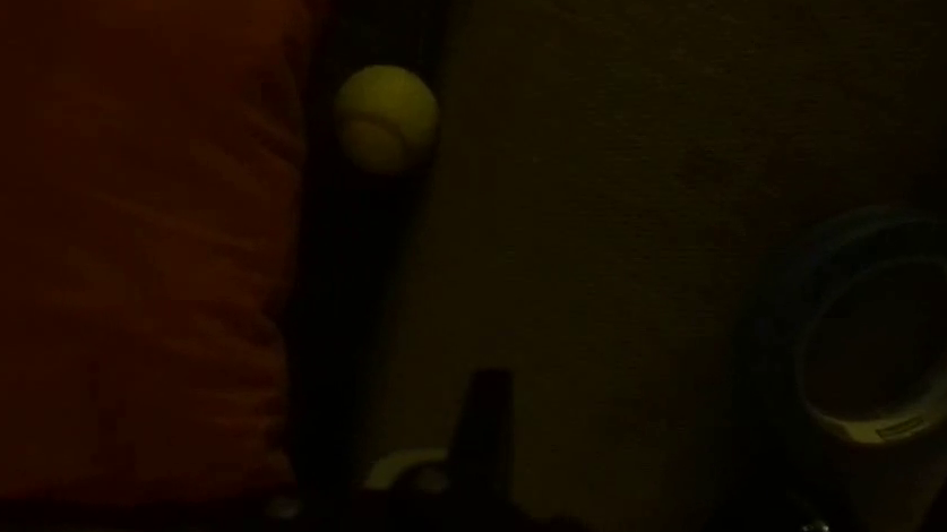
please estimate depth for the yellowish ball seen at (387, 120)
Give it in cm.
47.1 centimetres

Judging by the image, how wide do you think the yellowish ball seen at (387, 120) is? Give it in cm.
5.8 centimetres

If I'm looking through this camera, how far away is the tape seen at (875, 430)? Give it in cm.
34.8 centimetres

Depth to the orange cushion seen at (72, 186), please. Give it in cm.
36.8 centimetres

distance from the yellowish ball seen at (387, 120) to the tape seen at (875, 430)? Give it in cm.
30.6 centimetres

